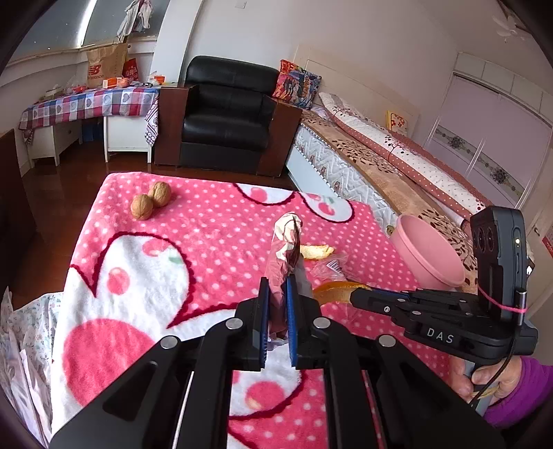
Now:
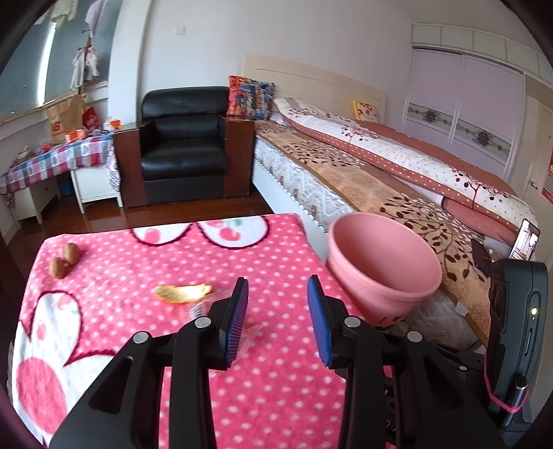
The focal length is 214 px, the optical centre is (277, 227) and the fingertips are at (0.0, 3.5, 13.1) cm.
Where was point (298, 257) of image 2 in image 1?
[378, 239]
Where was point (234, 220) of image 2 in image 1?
[327, 198]
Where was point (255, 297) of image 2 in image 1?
[358, 263]
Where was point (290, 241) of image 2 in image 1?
[370, 225]
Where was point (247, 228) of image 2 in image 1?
[338, 207]
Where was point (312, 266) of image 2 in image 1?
[388, 248]
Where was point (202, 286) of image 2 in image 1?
[325, 247]
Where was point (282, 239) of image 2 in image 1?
[364, 222]
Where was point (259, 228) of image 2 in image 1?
[347, 209]
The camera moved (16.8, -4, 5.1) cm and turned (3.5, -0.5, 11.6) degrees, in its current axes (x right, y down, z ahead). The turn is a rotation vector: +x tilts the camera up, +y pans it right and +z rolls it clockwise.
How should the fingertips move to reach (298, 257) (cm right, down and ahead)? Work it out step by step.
Same point in image 1: (378, 239)
Lens distortion: too large to triangulate
Depth by eye ≈ 32.2 cm
Right of the camera = (x - centre x) * depth / focal length = (298 - 277) * 32.2 / 214 = 3.2 cm
Down from the camera = (y - centre y) * depth / focal length = (257 - 227) * 32.2 / 214 = 4.5 cm
Offset = (right, down, depth) - fingertips = (3.2, 4.5, 32.2) - (0.0, 3.5, 13.1) = (3.2, 1.0, 19.1) cm
Would closing now pinch that exact spot? no
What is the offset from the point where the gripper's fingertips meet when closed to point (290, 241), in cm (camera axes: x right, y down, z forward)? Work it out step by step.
Same point in image 1: (370, 225)
Lens distortion: too large to triangulate
Depth by eye ≈ 35.0 cm
Right of the camera = (x - centre x) * depth / focal length = (290 - 277) * 35.0 / 214 = 2.1 cm
Down from the camera = (y - centre y) * depth / focal length = (241 - 227) * 35.0 / 214 = 2.3 cm
Offset = (right, down, depth) - fingertips = (2.1, 2.3, 35.0) - (0.0, 3.5, 13.1) = (2.1, -1.2, 21.9) cm
Would closing now pinch that exact spot? no
